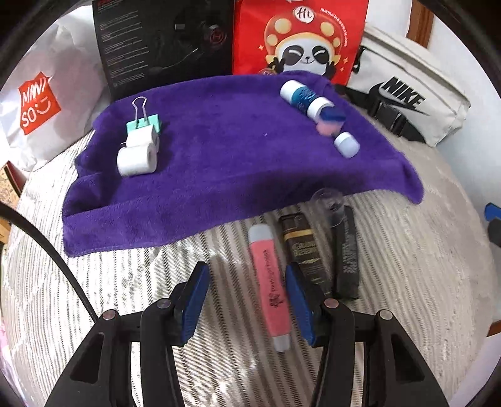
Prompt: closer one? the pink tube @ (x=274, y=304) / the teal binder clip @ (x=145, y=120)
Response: pink tube

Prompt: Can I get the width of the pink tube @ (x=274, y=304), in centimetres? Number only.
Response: 1.5

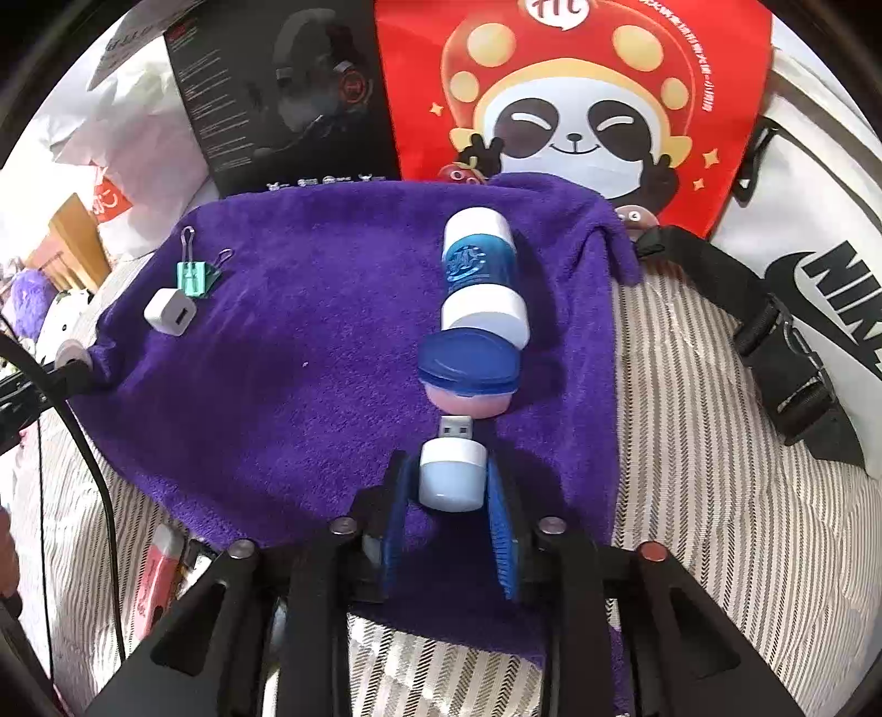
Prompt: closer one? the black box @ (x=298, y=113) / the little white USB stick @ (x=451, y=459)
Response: little white USB stick

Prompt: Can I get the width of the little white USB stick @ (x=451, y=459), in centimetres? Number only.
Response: 2.2

